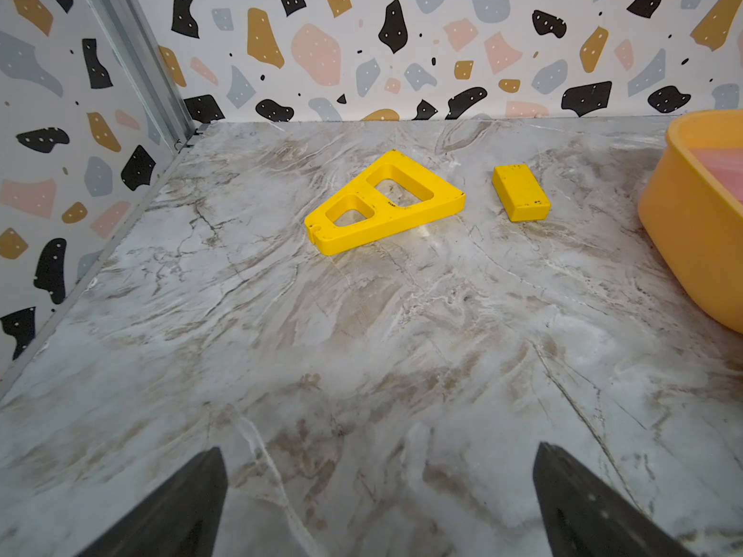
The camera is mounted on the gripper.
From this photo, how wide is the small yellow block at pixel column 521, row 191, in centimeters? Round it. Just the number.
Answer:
3
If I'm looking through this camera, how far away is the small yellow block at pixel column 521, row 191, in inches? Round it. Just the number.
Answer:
11
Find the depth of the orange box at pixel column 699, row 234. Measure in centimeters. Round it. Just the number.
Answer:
19
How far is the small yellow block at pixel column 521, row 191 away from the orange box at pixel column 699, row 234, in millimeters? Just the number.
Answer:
115
